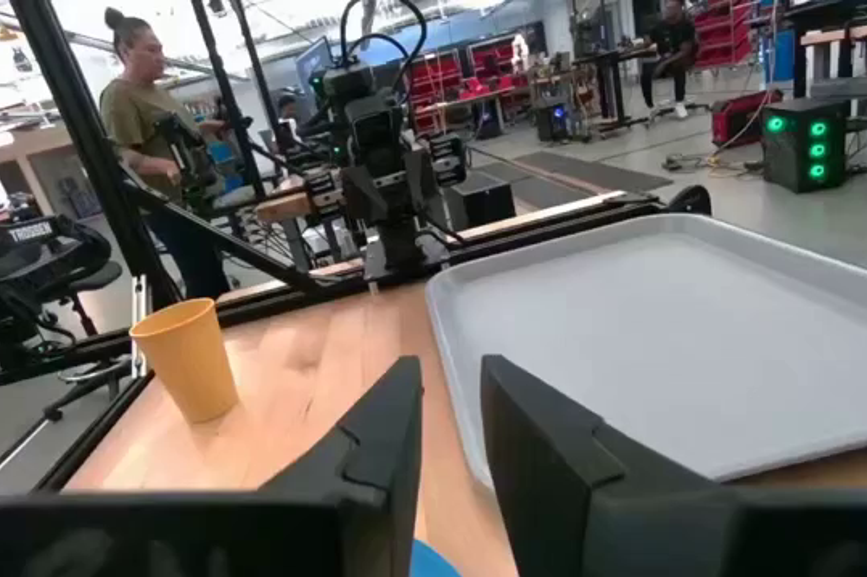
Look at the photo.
Relative to the cup, is the camera's pointing error a rightward one?
(1) yes
(2) no
-> (1)
Suppose the left side of the image were blacked out. Would the cup be hidden?
(1) no
(2) yes
-> (2)
